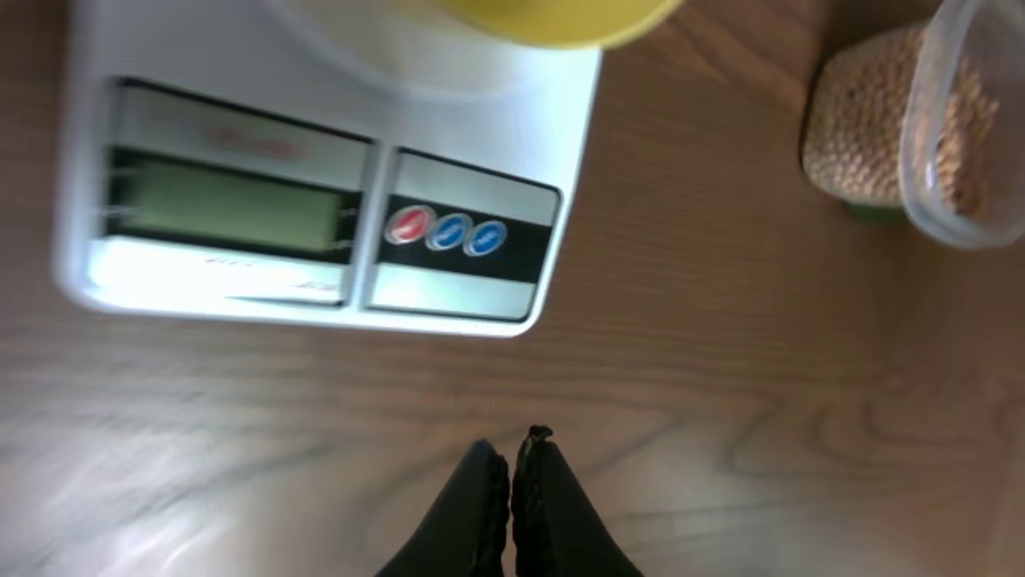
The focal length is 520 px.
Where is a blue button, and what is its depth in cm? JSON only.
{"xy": [454, 225], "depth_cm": 18.3}
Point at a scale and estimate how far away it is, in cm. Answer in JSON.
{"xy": [305, 191], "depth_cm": 15.6}
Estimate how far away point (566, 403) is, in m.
0.251
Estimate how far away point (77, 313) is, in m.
0.148
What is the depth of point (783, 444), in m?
0.361
